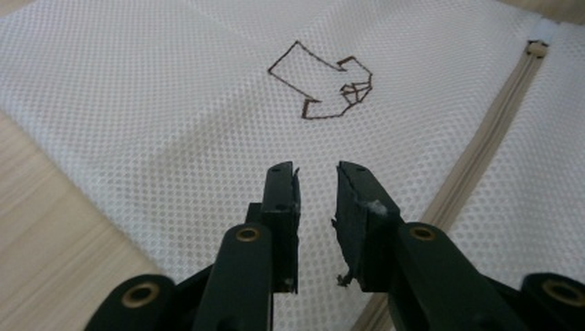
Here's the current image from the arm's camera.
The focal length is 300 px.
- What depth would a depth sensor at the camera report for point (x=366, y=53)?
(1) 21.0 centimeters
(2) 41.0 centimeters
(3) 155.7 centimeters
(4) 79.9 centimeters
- (1) 21.0 centimeters
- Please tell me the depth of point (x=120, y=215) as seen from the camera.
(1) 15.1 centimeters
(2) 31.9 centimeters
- (1) 15.1 centimeters
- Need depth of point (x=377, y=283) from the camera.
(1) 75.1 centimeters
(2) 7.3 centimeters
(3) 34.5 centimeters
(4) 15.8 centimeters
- (2) 7.3 centimeters
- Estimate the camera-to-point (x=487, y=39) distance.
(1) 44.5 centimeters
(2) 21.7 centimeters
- (2) 21.7 centimeters
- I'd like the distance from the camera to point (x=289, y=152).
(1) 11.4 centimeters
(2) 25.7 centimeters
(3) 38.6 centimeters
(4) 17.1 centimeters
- (4) 17.1 centimeters
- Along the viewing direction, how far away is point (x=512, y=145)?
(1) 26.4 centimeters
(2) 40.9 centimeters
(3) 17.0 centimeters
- (3) 17.0 centimeters
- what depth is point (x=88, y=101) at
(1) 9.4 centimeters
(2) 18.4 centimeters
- (2) 18.4 centimeters
